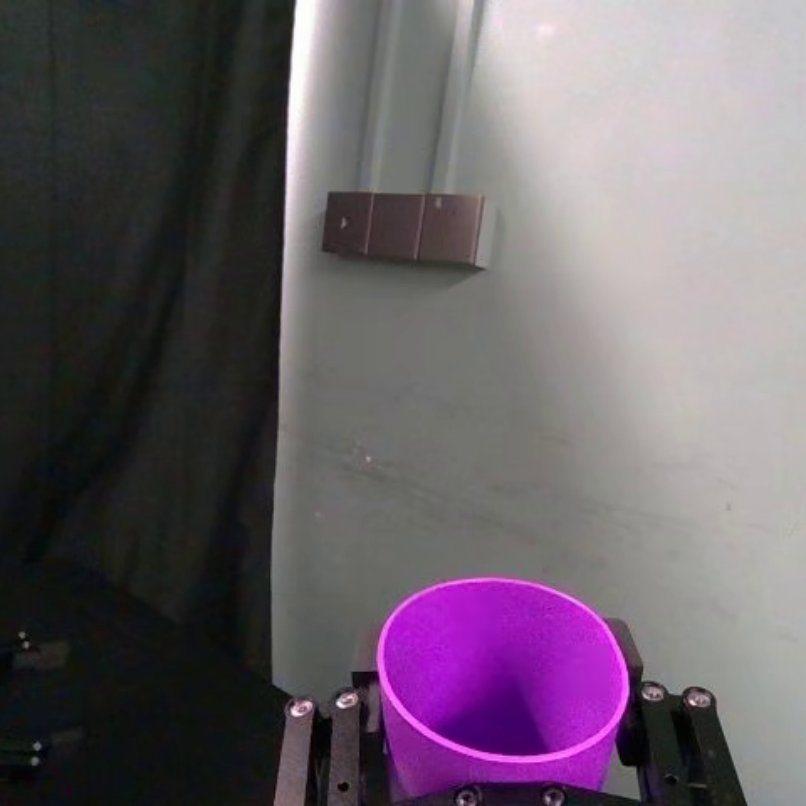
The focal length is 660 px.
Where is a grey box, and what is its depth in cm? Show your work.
Pixel: (407, 227)
Opposite edges: (391, 259), (399, 194)
Size in the image = sqrt((399 - 391)^2 + (259 - 194)^2) = 65 px
True size ≈ 8.8 cm
Distance from the camera = focal length * true size / size in the image = 660 * 8.8 / 65 = 89.4 cm
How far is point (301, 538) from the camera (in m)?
1.053
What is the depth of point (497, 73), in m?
0.844
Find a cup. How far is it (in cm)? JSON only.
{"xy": [497, 680], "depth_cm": 16.0}
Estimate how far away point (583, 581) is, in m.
0.802
